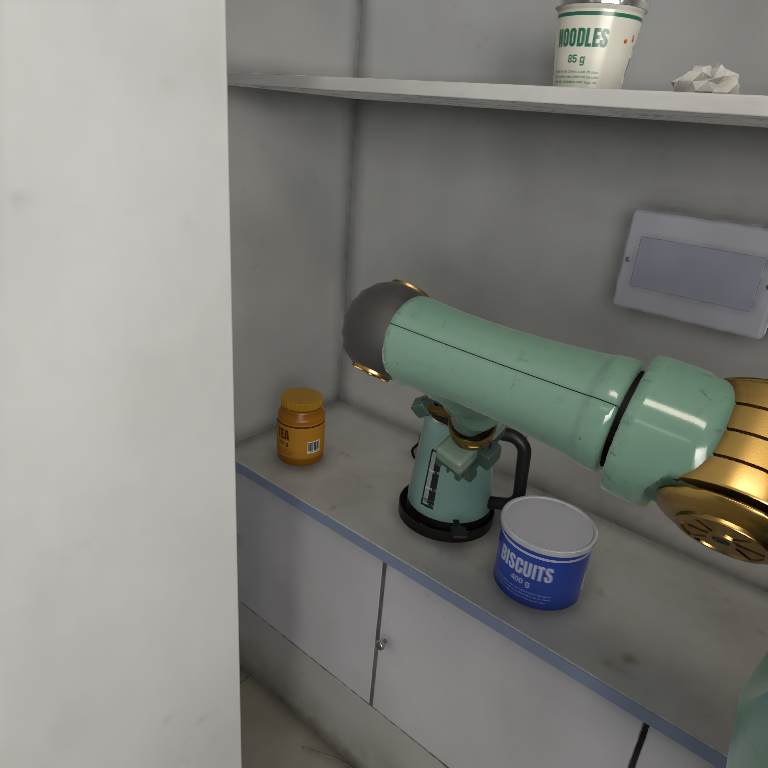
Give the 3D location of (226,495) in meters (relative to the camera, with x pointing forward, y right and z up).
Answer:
(0.682, -0.174, -0.123)

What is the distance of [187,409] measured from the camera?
60.2 centimetres

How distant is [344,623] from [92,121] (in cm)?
102.1

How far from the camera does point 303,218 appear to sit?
4.273 feet

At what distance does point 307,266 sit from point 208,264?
801mm

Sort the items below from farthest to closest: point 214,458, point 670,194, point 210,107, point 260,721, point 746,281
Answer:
point 260,721
point 670,194
point 746,281
point 214,458
point 210,107

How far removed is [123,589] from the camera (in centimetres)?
61.1

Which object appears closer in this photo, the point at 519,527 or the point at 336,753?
the point at 519,527

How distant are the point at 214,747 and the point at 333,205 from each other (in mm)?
1037

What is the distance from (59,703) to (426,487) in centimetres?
64.3

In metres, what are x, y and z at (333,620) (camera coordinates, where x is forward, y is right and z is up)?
(1.236, -0.101, -0.475)

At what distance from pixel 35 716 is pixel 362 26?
4.172ft

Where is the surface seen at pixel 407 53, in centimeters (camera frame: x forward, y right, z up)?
(120.4, 4.6, 64.6)

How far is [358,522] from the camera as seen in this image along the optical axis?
3.689 feet

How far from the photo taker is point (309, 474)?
1259mm

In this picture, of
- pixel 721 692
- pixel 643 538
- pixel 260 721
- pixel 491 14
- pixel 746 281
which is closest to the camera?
pixel 721 692

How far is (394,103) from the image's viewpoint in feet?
4.109

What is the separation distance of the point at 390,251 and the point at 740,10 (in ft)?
2.403

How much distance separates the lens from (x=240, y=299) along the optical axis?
4.068ft

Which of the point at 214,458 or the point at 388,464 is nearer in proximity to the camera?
the point at 214,458

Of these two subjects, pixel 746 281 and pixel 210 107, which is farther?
pixel 746 281

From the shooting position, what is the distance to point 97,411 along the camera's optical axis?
528mm

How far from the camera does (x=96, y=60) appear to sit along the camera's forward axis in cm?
44.1
